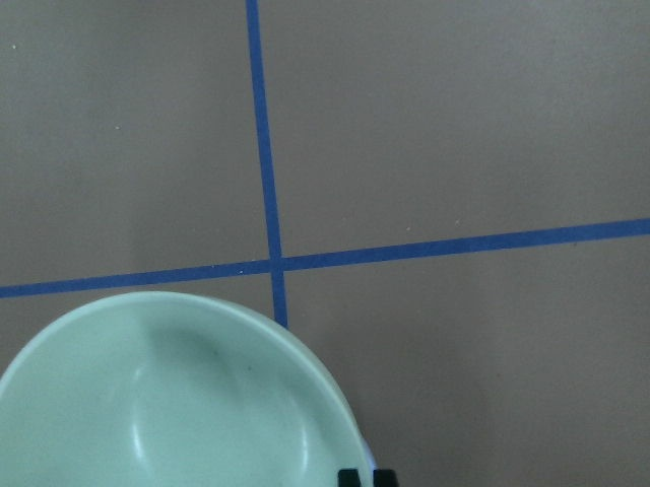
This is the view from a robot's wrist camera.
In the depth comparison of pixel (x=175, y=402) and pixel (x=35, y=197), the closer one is pixel (x=175, y=402).
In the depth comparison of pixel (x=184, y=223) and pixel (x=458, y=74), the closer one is pixel (x=458, y=74).
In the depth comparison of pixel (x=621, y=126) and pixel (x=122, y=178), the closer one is pixel (x=621, y=126).
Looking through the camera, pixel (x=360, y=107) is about 0.334 m away.
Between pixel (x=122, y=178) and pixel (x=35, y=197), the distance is 0.094 m.
